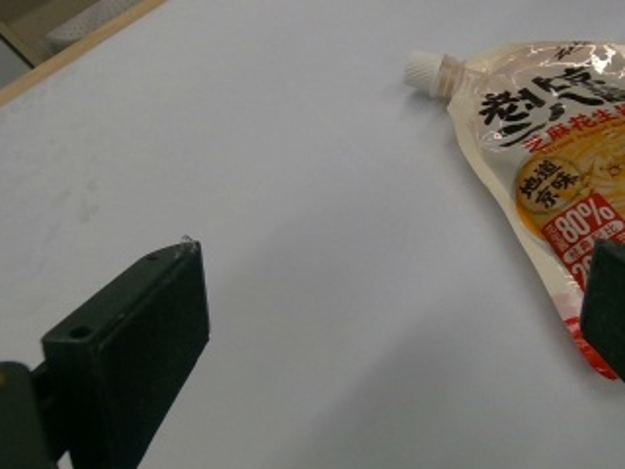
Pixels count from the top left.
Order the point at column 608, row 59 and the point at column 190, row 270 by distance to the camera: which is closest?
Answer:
The point at column 190, row 270
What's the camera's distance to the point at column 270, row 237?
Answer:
7.8 in
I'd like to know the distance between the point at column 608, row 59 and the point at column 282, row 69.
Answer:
7.0 in
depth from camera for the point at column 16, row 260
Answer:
9.7 in
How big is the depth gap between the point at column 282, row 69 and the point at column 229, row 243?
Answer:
2.4 in
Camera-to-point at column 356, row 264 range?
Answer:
6.9 in
